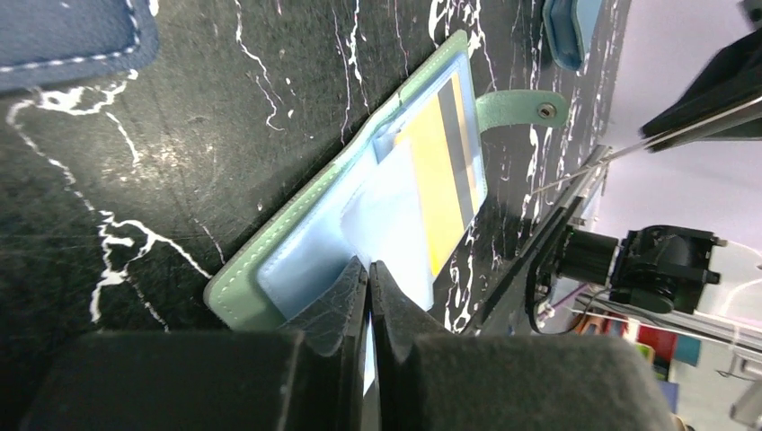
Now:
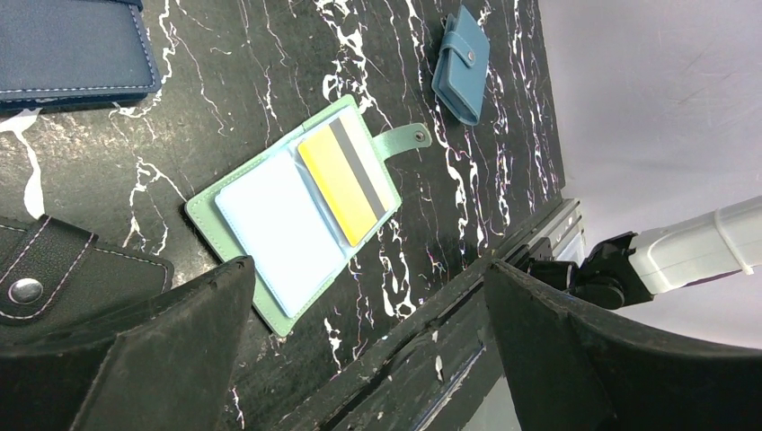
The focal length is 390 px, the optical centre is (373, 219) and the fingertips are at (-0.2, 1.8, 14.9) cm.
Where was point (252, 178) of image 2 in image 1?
[323, 212]
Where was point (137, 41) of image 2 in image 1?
out of view
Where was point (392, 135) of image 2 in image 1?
[501, 102]
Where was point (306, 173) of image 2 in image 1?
[408, 195]
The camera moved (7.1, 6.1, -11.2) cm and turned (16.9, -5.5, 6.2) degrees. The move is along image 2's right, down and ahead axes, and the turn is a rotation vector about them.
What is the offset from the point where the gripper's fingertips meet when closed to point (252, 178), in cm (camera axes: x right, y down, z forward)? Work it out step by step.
Match in image 1: (323, 212)
Lens distortion: small
Corrected for the turn = (323, 212) rotated by (-16.9, 5.5, -6.2) degrees = (366, 333)
Disparity in y = 333 − 178 = 155 px
Pixels from centre = 333 − 219 = 114 px
Depth = (focal length × move down − pixels from centre × move ahead) / disparity = (390 × 6.1 − 114 × (-11.2)) / 155 = (2379 − (-1276.8)) / 155 = 3655.8 / 155 = 23.6 cm
Right of the camera = (x − centre x) × depth / focal length = (252 − 373) × 23.6 / 390 = -7.3 cm
Down from the camera = (y − centre y) × depth / focal length = (178 − 219) × 23.6 / 390 = -2.5 cm
Offset = (right, down, depth) − fingertips = (-7.3, -2.5, 23.6) − (-0.2, 1.8, 14.9) = (-7.1, -4.3, 8.7) cm
Between the fingers? no
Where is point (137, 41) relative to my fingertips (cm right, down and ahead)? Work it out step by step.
Match in image 1: out of view, so can't triangulate
Estimated depth ≈ 18.1 cm
Right of the camera ≈ -11.2 cm
Down from the camera ≈ -8.4 cm
Offset = (right, down, depth) − fingertips = (-11.2, -8.4, 18.1) − (-0.2, 1.8, 14.9) = (-11.0, -10.2, 3.2) cm
Between the fingers? no
